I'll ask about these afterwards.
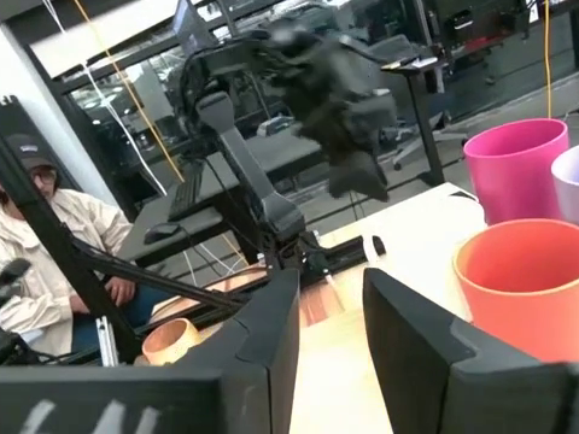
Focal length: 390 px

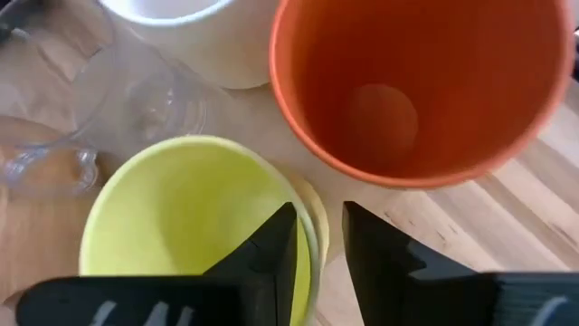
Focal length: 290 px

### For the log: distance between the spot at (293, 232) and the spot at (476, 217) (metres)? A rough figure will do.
0.3 m

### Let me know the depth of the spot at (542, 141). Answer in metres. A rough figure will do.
0.3 m

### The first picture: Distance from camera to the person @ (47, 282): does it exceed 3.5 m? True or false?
False

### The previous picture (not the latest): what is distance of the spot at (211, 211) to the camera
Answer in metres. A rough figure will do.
1.3 m

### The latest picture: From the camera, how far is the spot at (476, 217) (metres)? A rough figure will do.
0.3 m

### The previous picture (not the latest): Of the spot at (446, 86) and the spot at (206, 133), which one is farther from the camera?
The spot at (446, 86)

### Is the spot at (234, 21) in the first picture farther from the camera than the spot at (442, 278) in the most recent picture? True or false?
True

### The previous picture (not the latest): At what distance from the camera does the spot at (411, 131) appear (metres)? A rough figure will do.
3.7 m

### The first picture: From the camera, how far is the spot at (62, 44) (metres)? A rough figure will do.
3.4 m

